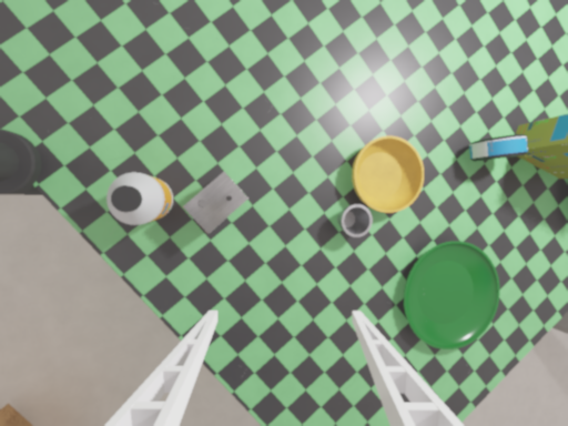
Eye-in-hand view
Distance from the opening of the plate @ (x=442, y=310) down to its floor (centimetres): 2
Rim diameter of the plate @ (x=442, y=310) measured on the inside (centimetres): 19
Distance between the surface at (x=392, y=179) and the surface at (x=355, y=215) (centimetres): 10
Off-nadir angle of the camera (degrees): 12
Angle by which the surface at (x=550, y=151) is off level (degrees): 89
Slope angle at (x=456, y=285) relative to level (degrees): 0
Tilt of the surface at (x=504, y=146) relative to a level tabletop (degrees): 32
